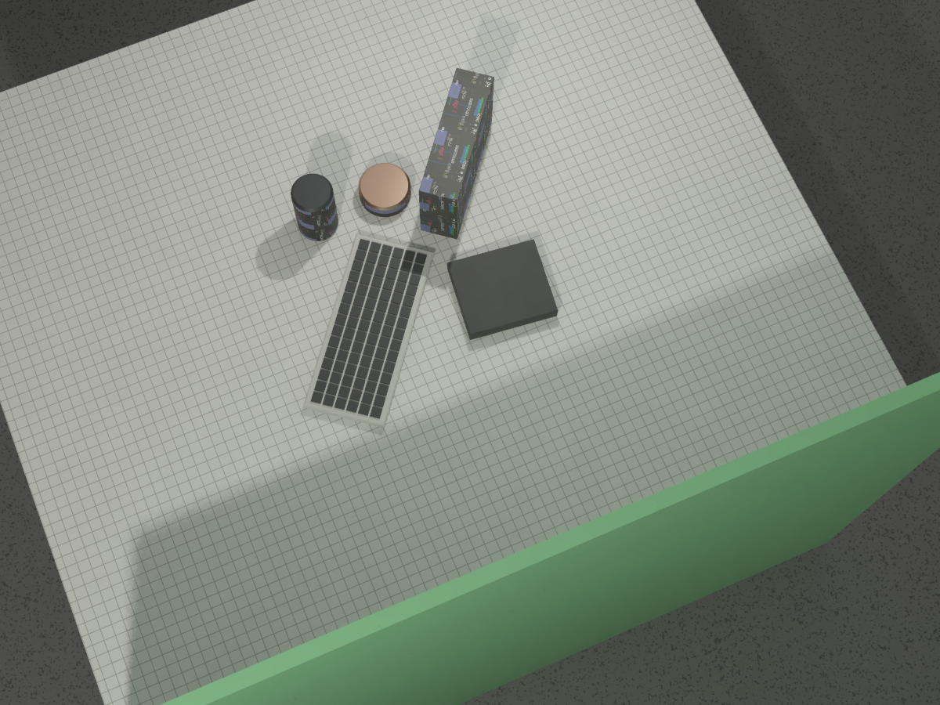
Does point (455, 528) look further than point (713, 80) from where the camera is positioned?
No

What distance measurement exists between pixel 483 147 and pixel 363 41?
11.37 inches

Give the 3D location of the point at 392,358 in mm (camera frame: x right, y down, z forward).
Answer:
(-122, 9, 2319)

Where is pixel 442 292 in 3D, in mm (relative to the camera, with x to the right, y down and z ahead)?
(-43, -96, 2374)

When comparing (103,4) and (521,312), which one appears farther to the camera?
(103,4)

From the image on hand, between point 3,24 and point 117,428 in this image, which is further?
point 3,24

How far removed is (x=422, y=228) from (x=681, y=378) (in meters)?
0.48

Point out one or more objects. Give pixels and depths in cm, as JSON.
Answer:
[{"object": "can", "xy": [315, 207], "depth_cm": 228.6}]

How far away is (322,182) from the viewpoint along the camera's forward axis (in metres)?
2.30

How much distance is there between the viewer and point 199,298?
7.762 feet

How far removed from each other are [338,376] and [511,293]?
0.994ft

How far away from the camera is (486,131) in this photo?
2.43 metres

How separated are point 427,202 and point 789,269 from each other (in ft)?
1.97

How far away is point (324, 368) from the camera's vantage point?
231.5 cm

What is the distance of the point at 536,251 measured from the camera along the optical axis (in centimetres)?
236.9

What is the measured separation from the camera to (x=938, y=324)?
3192mm

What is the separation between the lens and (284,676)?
1708 millimetres

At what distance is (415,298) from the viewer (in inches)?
92.71
